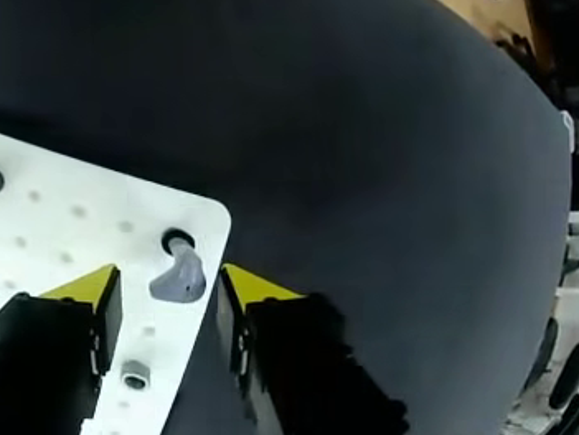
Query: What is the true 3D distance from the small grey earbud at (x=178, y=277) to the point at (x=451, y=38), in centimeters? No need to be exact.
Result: 23 centimeters
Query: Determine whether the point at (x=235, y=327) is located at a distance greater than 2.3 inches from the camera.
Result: Yep
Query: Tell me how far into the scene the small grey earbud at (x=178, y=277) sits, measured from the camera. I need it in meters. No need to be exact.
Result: 0.10 meters
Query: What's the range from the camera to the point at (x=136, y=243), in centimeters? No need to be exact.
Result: 13 centimeters
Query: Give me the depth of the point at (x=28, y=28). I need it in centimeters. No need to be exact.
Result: 11 centimeters
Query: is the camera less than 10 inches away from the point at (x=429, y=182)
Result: Yep
